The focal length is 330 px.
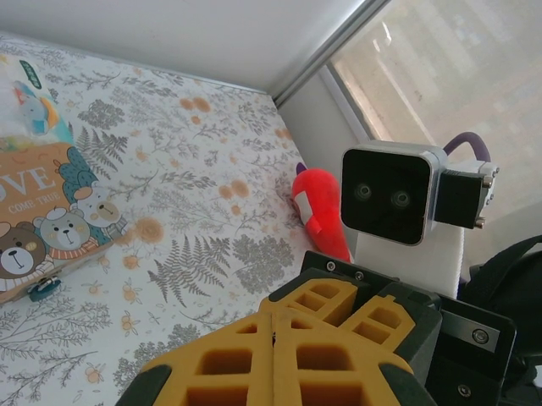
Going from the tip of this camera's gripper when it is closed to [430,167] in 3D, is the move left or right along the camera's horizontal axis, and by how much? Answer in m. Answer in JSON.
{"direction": "right", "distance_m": 0.065}

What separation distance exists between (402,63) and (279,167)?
384 mm

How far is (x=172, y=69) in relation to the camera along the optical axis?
0.714 metres

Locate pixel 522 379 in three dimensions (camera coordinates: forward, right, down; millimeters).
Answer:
(206, 159, 110)

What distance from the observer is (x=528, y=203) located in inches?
26.36

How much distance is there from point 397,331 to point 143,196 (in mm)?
451

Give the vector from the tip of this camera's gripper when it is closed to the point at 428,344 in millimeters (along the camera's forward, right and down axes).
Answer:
(20, 54, 14)

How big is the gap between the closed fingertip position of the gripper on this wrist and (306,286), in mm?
51

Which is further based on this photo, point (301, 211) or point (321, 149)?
point (321, 149)

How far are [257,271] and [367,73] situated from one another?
0.589 m

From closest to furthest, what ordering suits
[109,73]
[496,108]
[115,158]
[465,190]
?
[465,190]
[115,158]
[109,73]
[496,108]

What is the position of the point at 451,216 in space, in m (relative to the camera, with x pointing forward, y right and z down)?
(0.143, 0.079, 0.006)

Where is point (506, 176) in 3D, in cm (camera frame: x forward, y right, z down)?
(68.5, 49.7, -5.6)

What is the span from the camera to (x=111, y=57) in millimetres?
617

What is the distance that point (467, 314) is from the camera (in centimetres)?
14.2

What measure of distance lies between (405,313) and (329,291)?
0.101 ft

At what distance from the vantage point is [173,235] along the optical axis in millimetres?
498

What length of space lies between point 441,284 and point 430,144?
0.704 m

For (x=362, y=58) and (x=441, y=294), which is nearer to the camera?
(x=441, y=294)

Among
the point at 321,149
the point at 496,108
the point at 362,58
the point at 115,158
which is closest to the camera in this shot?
the point at 115,158

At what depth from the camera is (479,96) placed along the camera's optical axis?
2.288ft

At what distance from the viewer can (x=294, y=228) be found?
27.39 inches

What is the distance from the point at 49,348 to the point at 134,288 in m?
0.109

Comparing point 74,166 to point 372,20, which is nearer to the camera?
point 74,166

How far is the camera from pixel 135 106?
574 millimetres

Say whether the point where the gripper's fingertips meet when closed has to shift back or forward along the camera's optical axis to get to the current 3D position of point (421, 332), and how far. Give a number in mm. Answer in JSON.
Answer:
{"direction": "forward", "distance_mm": 20}

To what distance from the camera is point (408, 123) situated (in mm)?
796
